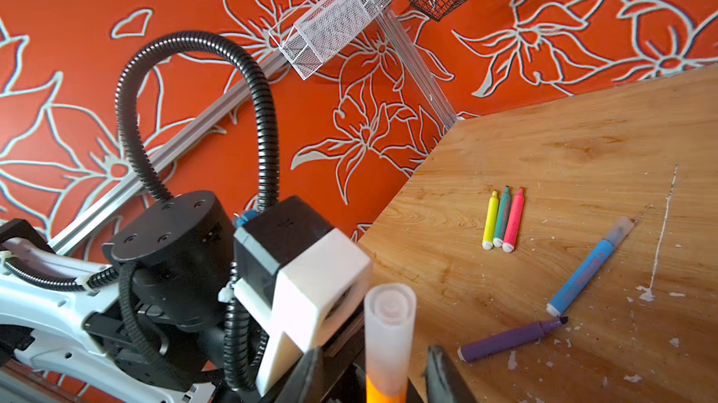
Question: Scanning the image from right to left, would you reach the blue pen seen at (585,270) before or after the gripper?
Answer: Before.

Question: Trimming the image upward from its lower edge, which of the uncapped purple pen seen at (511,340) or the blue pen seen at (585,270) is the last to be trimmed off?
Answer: The blue pen.

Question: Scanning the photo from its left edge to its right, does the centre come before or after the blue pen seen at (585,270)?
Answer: Before.

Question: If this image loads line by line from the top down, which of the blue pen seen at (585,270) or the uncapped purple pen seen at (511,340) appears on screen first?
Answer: The blue pen.

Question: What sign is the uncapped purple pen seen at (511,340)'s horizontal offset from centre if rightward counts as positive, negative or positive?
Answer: Positive.

